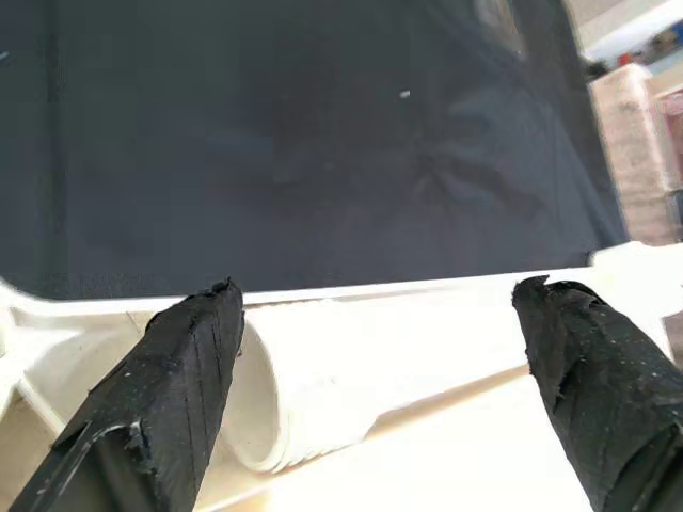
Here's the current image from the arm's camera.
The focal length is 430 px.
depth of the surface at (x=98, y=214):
143 millimeters
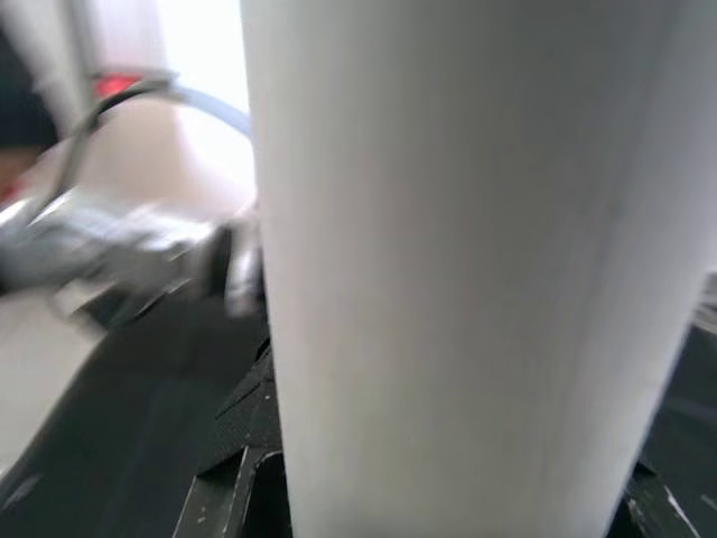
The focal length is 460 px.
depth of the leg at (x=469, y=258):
45 millimeters
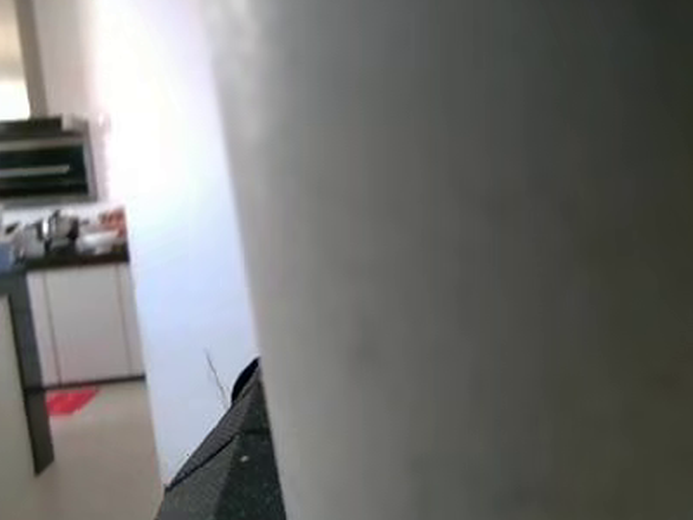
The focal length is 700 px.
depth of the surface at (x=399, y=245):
47 millimeters
